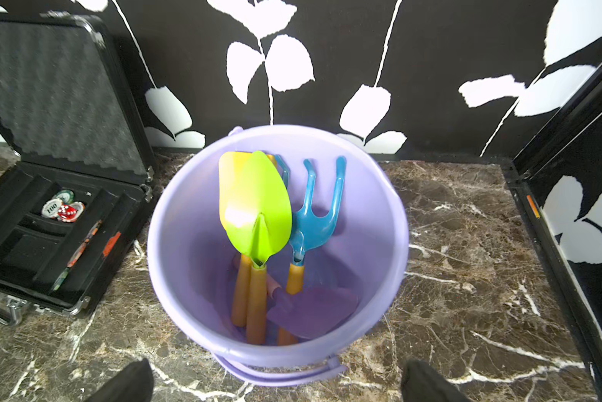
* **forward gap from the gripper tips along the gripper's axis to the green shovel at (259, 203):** 182 mm
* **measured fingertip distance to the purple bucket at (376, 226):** 179 mm
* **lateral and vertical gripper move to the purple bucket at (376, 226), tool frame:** Right 93 mm; down 21 mm
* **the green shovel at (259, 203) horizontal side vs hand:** Left
